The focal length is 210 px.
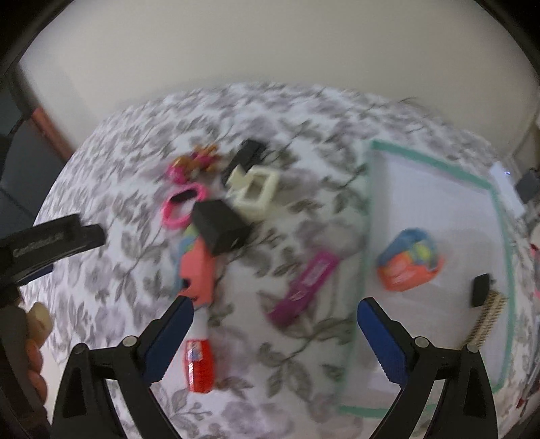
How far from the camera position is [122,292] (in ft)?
0.661

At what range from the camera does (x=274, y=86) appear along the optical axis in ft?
1.182

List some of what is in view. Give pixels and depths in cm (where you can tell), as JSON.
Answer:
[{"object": "blurred flat magenta bar", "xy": [305, 284], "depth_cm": 18.0}, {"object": "glossy pink ring-shaped band", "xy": [182, 204]}, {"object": "coral plastic block", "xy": [196, 275], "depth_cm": 18.2}, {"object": "rounded orange-and-blue plastic toy", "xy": [408, 261], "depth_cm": 12.9}, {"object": "white nozzle", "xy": [200, 328], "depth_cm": 18.0}, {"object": "matte black cube-shaped charger", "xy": [220, 226], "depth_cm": 17.8}]

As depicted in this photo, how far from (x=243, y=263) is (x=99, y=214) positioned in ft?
0.936

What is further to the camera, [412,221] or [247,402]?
[412,221]

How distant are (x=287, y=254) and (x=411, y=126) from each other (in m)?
0.326

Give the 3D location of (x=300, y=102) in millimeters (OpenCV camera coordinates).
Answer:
(50, -248, 319)

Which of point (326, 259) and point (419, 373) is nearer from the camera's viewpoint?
point (419, 373)

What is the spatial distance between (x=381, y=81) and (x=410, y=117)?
4.66 inches

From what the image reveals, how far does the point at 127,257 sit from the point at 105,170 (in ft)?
0.869

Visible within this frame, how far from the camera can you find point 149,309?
191mm

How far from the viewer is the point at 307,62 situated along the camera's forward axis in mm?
330

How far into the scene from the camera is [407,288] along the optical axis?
14.5 cm

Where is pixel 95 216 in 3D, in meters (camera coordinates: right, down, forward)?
(-0.315, -0.039, 0.265)

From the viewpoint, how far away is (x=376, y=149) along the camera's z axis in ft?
0.752

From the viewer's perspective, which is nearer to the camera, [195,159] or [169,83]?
[195,159]

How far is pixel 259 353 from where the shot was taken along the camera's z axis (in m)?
0.166

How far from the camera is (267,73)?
377 millimetres
